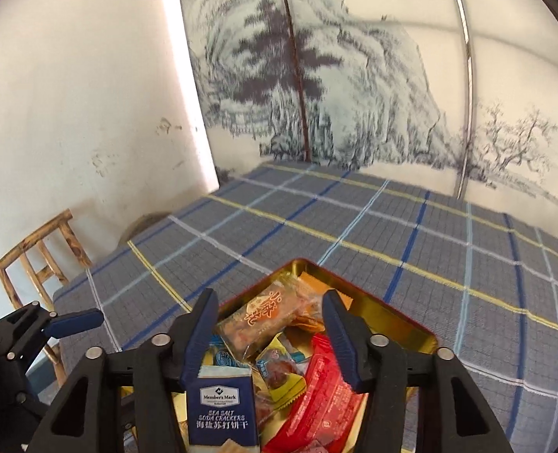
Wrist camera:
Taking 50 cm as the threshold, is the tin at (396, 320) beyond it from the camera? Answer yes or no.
no
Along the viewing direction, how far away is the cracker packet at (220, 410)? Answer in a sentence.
The image puts the cracker packet at (220, 410) at a depth of 13.2 cm.
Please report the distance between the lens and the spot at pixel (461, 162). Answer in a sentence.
The spot at pixel (461, 162) has a depth from the camera of 48.5 cm.
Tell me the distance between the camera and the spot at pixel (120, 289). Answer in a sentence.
From the viewpoint of this photo, the spot at pixel (120, 289) is 30.6 cm away.
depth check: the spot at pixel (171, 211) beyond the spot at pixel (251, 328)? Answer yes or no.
yes
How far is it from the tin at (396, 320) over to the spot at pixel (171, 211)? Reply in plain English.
Straight-line distance, the tin at (396, 320) to the spot at pixel (171, 211): 106.2 cm.
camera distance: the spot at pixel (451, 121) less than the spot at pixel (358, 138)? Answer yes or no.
yes
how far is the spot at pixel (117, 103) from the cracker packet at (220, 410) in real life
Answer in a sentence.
In the real scene, the cracker packet at (220, 410) and the spot at pixel (117, 103) are separated by 101.7 cm, point to point.
